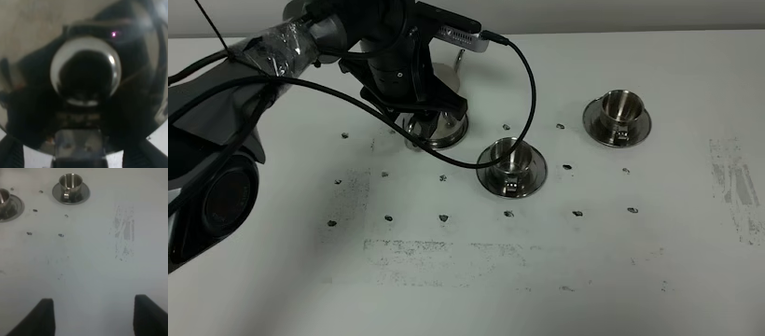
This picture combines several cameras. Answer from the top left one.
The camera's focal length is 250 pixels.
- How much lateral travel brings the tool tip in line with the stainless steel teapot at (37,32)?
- 0.013 metres to the left
